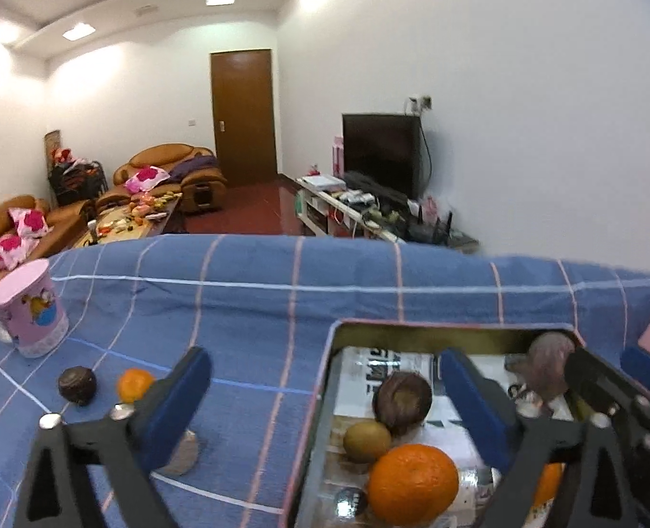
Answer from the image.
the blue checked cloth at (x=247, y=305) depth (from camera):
0.25 m
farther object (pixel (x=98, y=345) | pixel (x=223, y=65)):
pixel (x=223, y=65)
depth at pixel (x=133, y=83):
2.84 m
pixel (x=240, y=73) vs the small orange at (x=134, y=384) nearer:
the small orange at (x=134, y=384)
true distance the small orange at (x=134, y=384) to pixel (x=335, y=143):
2.34 m
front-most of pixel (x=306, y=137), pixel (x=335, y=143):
pixel (x=335, y=143)
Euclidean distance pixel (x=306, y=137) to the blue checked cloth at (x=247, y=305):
3.23 m
